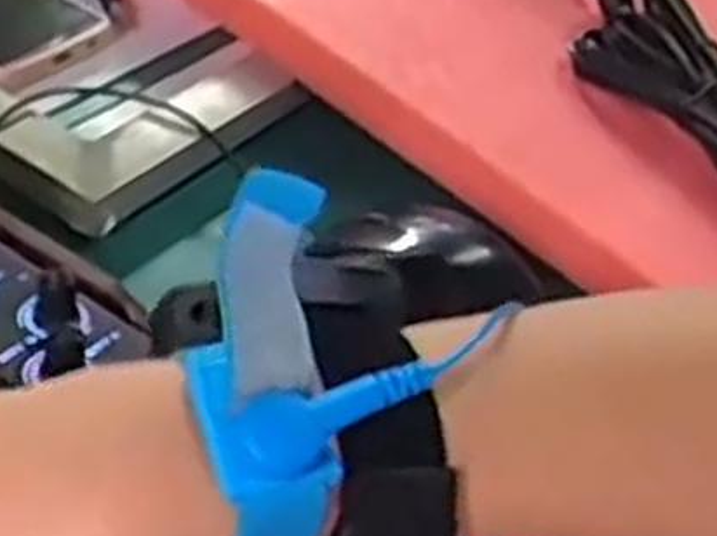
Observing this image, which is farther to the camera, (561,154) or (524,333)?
(561,154)

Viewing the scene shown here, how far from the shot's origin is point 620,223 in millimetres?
600

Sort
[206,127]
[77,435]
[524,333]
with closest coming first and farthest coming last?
[77,435] → [524,333] → [206,127]

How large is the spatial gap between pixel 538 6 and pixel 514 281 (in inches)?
8.12

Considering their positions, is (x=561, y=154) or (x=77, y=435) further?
(x=561, y=154)

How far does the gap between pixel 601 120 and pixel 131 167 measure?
22.3 centimetres

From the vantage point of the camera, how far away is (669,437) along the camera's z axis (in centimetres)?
30.3

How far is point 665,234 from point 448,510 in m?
0.349

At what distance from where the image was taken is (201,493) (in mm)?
263

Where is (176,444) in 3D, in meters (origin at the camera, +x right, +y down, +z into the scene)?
(-0.035, 0.034, 0.265)

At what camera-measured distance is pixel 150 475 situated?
262mm

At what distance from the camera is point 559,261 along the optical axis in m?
0.610

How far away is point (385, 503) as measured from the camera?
275 millimetres

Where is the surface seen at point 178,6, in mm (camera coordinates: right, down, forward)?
(-91, -133, 697)

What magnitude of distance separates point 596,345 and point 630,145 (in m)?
0.366

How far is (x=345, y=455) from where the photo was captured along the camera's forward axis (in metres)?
0.272

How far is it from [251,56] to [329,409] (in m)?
0.431

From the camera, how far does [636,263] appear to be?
0.586m

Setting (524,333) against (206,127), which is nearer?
(524,333)

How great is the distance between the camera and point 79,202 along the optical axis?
57.7cm

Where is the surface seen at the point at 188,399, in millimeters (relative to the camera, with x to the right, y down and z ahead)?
(-33, 26, 270)

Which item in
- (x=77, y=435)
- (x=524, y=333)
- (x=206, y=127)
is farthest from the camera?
(x=206, y=127)
